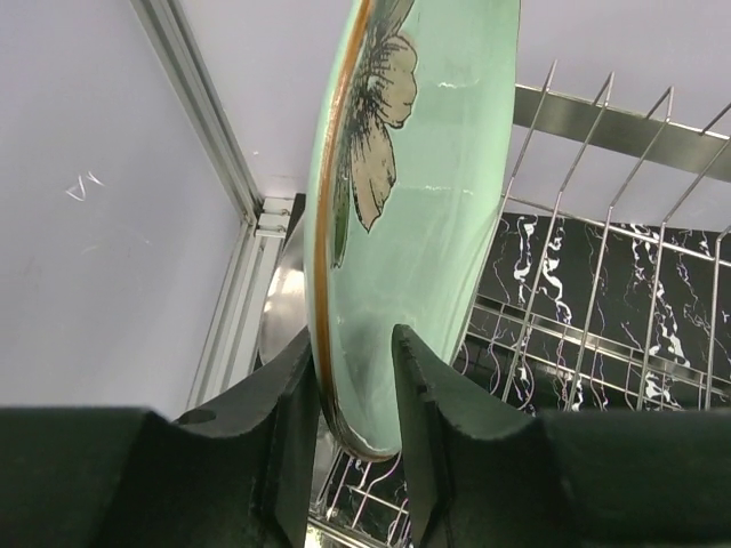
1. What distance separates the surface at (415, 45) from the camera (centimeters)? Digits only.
13.8
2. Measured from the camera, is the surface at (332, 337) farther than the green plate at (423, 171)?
no
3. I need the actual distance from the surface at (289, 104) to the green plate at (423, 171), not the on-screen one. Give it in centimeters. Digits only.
40.8
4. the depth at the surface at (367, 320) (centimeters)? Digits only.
14.3
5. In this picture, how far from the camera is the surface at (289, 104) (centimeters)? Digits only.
52.0
